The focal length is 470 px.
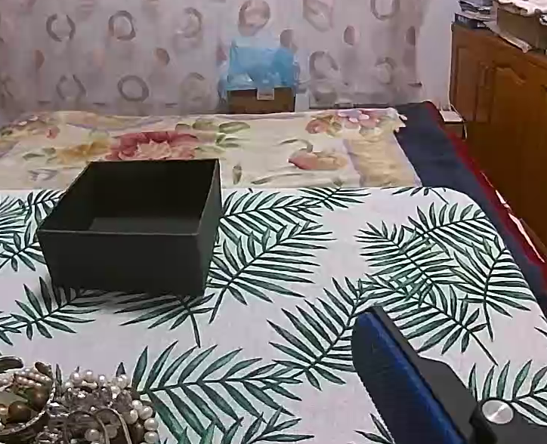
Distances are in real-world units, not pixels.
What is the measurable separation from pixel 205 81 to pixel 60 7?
821 mm

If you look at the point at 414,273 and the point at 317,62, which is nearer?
the point at 414,273

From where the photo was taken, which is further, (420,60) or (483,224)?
(420,60)

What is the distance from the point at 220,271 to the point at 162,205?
10.7 cm

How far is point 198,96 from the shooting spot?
87.46 inches

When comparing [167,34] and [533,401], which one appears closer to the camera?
[533,401]

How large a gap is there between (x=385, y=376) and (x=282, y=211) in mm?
355

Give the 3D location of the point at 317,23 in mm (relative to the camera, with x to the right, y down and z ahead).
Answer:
(243, -925, 2073)

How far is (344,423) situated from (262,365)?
69 mm

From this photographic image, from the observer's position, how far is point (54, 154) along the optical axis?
125.4cm

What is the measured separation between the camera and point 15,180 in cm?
108.6

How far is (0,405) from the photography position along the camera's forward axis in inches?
9.17

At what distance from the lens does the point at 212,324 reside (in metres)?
0.325

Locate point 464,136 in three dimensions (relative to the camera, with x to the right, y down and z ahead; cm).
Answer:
(95.6, -39.1, 213.2)

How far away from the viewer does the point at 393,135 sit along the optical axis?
1384mm

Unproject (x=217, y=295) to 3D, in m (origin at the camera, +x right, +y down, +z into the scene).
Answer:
(-0.041, 0.056, 0.352)

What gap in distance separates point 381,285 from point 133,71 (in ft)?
6.826

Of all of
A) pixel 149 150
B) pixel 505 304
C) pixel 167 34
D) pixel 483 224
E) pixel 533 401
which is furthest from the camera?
pixel 167 34

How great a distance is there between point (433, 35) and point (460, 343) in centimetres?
218.1

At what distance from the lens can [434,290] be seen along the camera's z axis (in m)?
0.352

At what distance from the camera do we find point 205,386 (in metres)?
0.276

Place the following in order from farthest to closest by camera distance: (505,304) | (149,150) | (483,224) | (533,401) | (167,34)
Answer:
(167,34) > (149,150) > (483,224) > (505,304) > (533,401)

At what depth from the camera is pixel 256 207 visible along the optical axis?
460 millimetres
